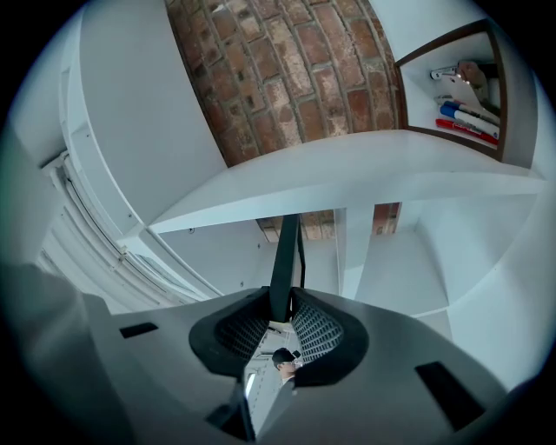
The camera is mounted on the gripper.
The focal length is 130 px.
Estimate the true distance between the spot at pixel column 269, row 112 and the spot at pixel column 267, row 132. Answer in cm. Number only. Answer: 5.0
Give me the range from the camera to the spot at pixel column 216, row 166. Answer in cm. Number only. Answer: 28.0
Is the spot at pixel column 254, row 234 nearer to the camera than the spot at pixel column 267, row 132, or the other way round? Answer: spot at pixel column 267, row 132
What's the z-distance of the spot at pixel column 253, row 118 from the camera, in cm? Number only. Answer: 27.4
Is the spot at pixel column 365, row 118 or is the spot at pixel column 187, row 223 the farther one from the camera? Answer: spot at pixel column 365, row 118
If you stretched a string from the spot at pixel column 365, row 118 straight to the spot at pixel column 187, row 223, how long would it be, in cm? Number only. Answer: 37.8
